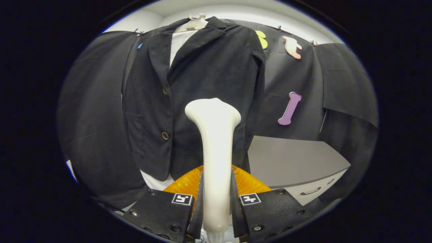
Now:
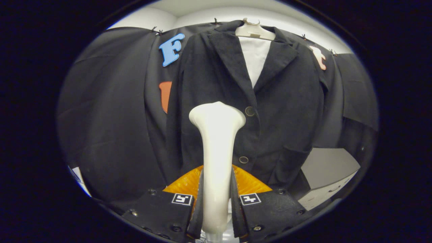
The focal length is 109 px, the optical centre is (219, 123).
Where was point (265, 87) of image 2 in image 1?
[178, 71]
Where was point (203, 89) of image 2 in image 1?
[138, 81]
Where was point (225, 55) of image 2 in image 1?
[153, 52]
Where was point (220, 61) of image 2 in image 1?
[150, 57]
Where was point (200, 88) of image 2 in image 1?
[136, 80]
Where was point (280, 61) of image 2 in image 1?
[194, 45]
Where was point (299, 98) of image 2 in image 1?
[217, 75]
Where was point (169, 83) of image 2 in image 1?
hidden
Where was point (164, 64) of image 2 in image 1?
hidden
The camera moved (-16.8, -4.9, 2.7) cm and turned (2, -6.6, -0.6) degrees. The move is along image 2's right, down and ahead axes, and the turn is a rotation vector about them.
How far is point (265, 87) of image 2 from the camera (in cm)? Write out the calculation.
Same point in image 1: (178, 71)
Lens distortion: too large to triangulate
Depth ≈ 20.4 cm
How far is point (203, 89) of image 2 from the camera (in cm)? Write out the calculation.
Same point in image 1: (138, 81)
Lens distortion: too large to triangulate
Depth ≈ 22.1 cm
